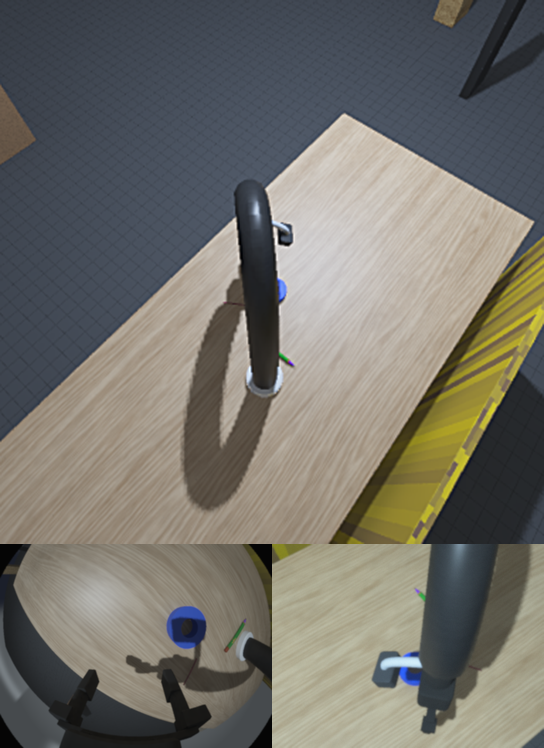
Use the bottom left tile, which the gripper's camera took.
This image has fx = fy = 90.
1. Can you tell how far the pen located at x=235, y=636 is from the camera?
It's 0.137 m away.
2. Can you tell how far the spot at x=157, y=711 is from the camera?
It's 0.241 m away.
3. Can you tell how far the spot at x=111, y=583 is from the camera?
It's 0.128 m away.
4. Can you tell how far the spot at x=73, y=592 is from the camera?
It's 0.132 m away.
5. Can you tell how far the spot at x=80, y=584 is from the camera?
It's 0.127 m away.
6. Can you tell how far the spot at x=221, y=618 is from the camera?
It's 0.134 m away.
